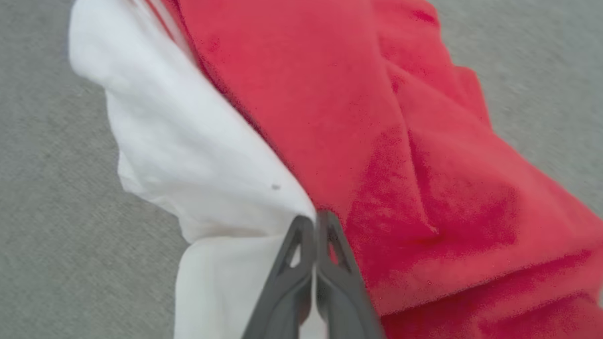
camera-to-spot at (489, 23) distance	8 inches
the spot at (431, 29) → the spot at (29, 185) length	8 inches
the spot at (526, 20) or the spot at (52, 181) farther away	the spot at (526, 20)
